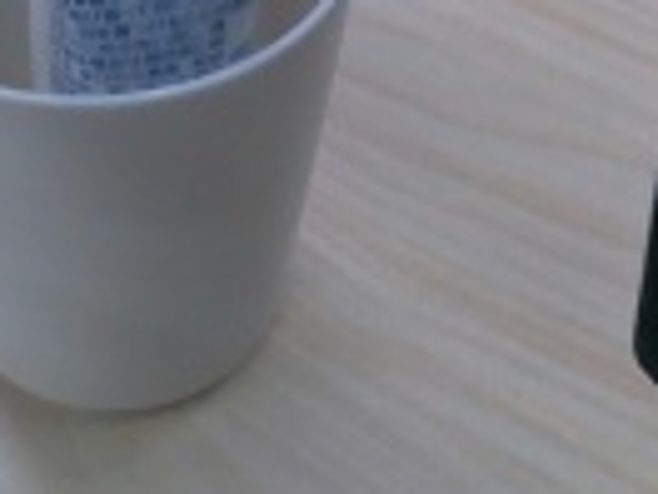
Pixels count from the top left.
Input: Work out how far pixel (321,62) is from the camera's viewpoint. Give it in m. Tell me briefly.
Output: The camera is 0.148 meters from pixel (321,62).
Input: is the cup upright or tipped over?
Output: It's standing upright.
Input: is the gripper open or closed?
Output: Can't tell, the gripper isn't clearly visible in this view.
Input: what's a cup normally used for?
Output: holding drinks
Input: Estimate depth: the white cup near (107,152). Give it in m. Tell me briefly.
Output: About 0.133 meters from the camera.
